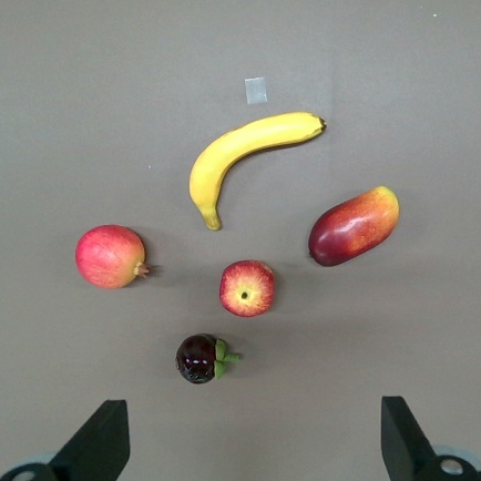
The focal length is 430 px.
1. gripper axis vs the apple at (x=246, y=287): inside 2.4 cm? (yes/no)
no
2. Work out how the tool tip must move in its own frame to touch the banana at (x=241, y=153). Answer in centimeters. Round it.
Move the gripper 4 cm to the left, 14 cm up and 36 cm forward.
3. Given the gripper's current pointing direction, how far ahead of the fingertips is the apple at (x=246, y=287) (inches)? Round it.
The apple at (x=246, y=287): 13 in.
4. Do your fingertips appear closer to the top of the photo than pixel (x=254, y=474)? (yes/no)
Yes.
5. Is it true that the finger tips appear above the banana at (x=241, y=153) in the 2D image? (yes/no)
No.
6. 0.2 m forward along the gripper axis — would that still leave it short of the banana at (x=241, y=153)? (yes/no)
yes
